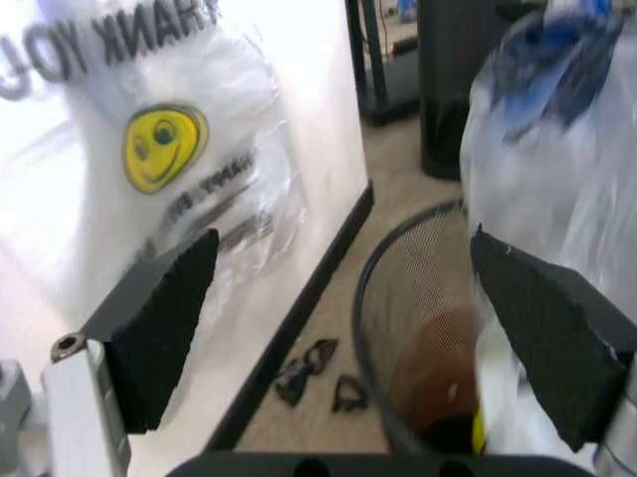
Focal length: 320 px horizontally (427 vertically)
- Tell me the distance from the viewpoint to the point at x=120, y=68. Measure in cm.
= 31
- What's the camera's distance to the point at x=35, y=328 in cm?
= 28
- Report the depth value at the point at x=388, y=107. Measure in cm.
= 117
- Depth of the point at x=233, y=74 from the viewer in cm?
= 38
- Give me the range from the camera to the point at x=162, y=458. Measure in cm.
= 41
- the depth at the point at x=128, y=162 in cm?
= 30
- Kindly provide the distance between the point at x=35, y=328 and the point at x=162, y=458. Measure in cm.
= 20
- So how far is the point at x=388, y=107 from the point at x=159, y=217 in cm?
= 100
